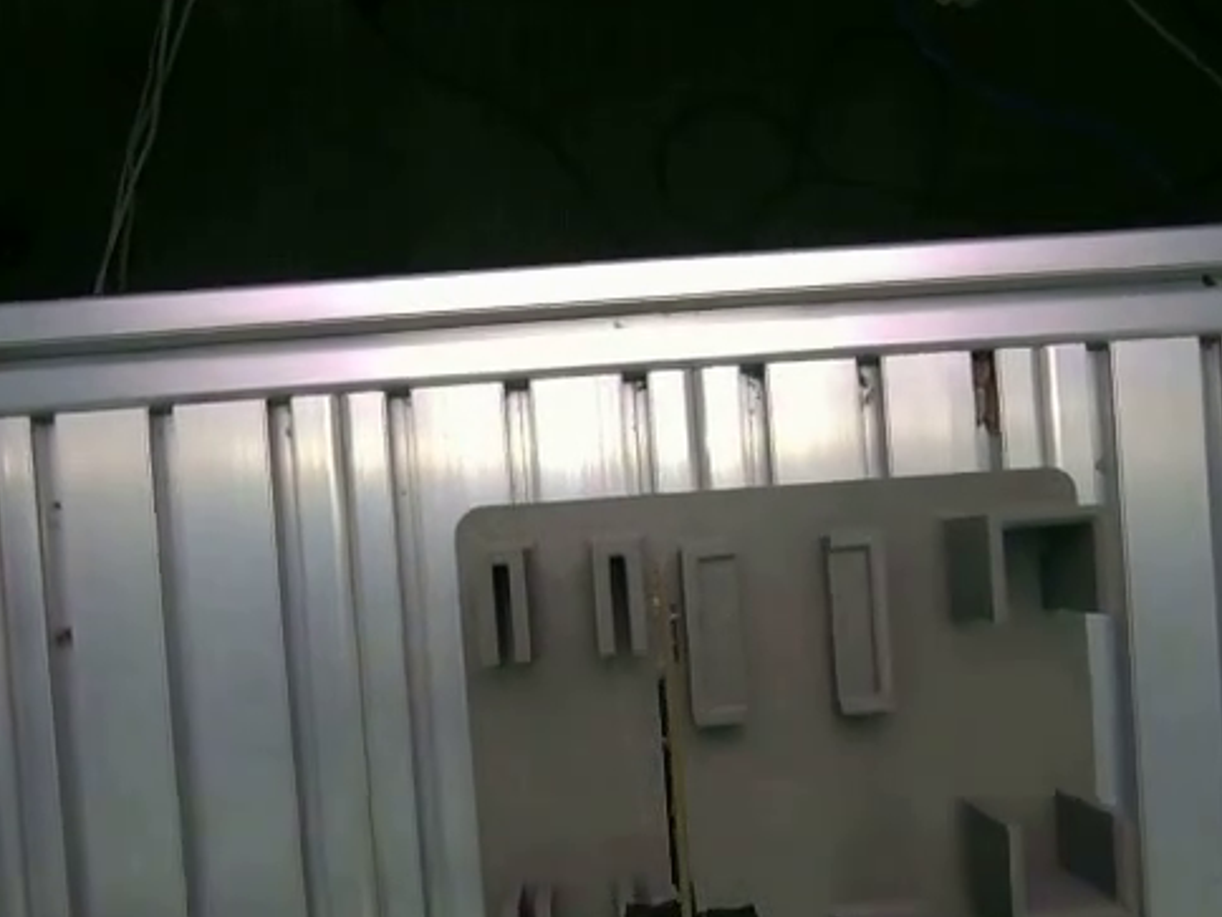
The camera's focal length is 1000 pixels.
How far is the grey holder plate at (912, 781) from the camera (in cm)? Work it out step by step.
Real size ≈ 20.4 cm
Edges: (482, 800), (1091, 759)
Apparent size = √((1091 − 482)² + (800 − 759)²) = 610 px
Depth = focal length × real size ÷ apparent size = 1000 × 20.4 ÷ 610 = 33.4 cm
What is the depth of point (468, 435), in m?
0.336
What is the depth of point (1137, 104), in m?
1.154
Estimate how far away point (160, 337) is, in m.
0.332
